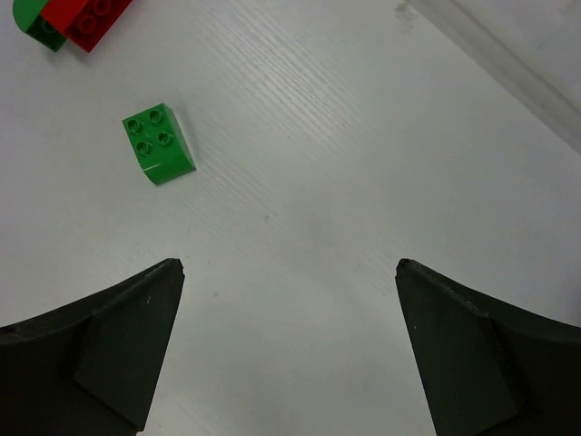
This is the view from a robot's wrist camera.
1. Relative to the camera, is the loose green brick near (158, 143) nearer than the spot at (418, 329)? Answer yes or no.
no
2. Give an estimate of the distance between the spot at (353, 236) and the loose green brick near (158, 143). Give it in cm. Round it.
15 cm
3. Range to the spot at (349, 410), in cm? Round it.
Depth: 26 cm.
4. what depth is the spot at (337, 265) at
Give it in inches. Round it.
About 10 in from the camera.
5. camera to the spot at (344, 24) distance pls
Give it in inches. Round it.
10 in.
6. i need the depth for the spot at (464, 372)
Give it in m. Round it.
It's roughly 0.09 m from the lens.
